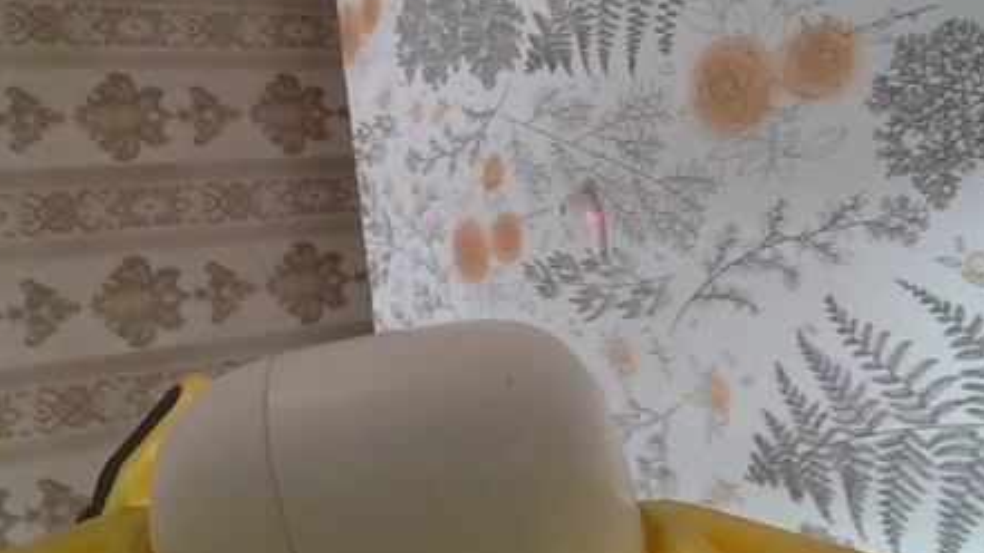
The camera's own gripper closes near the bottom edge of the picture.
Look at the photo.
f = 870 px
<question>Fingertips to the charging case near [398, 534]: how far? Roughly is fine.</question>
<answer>That's about 1 centimetre.</answer>
